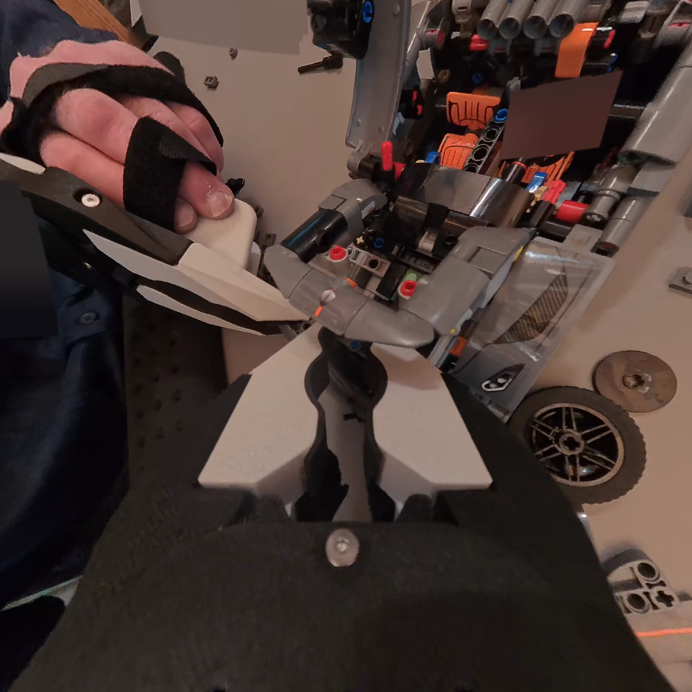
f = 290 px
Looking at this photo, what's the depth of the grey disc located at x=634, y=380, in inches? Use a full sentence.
Measured from the camera, the grey disc located at x=634, y=380 is 4.5 inches away.

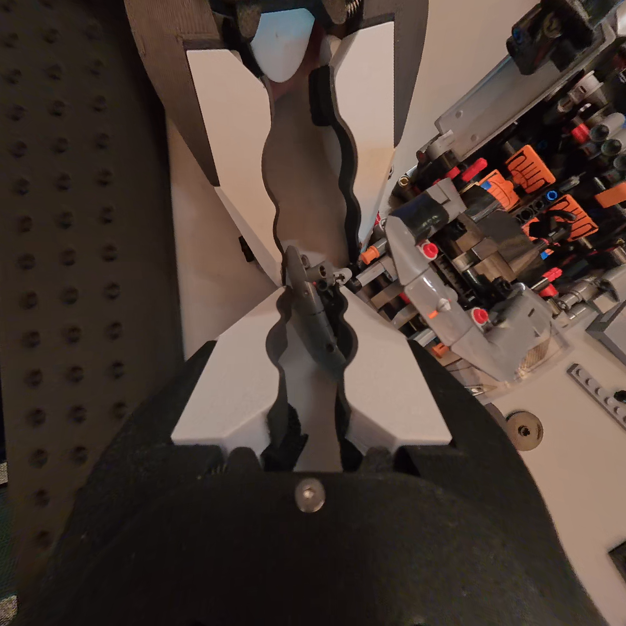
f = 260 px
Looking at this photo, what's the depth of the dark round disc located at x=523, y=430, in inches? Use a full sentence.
Measured from the camera, the dark round disc located at x=523, y=430 is 6.5 inches away.

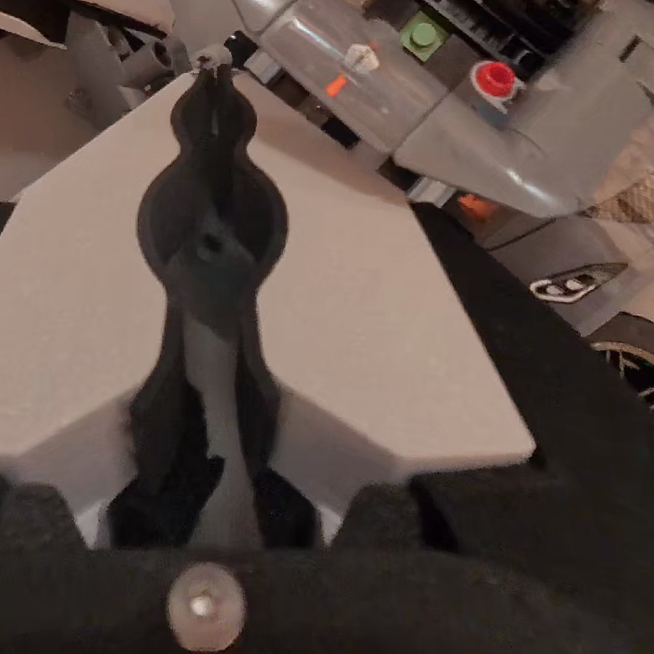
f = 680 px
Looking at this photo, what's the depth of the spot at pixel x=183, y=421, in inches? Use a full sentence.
Measured from the camera, the spot at pixel x=183, y=421 is 6.9 inches away.

